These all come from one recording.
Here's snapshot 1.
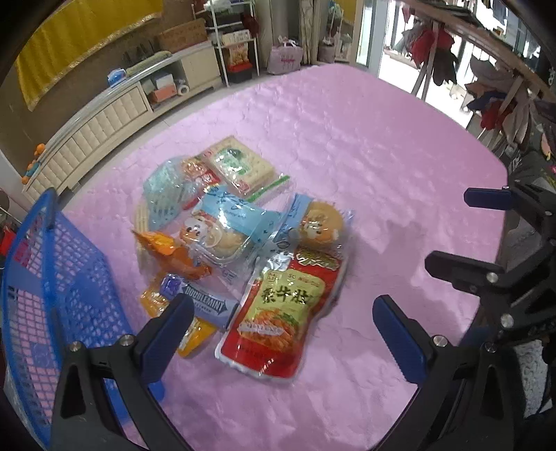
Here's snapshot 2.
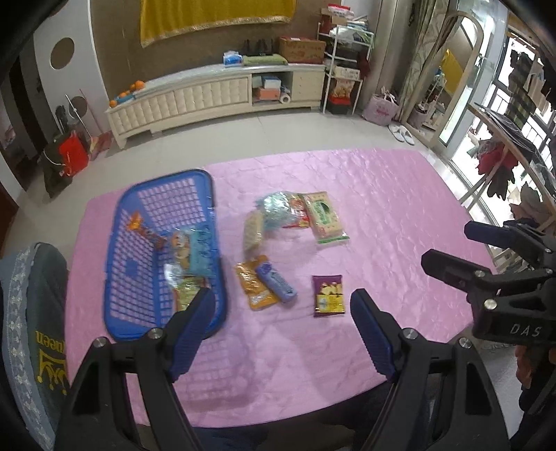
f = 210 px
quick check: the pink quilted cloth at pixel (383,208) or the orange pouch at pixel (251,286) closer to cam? the orange pouch
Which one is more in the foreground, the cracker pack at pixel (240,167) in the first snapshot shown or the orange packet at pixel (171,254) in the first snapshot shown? the orange packet
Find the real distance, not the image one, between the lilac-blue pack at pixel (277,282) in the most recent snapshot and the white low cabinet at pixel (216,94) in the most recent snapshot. approx. 146.0 centimeters
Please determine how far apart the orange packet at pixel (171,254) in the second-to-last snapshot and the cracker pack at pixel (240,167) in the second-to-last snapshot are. approx. 11.9 centimeters
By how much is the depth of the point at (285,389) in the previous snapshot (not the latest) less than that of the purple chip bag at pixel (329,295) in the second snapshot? 21.6 centimeters
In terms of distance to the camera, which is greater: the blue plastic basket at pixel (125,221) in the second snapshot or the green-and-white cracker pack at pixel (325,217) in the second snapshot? the green-and-white cracker pack
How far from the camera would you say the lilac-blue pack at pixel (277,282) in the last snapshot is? approx. 34.1 centimeters
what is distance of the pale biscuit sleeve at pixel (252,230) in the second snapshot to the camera approx. 37.4 centimeters
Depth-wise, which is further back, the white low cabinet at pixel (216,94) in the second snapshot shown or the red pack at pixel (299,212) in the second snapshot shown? the white low cabinet
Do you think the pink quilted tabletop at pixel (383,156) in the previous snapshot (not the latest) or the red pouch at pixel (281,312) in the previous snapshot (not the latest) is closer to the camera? the red pouch
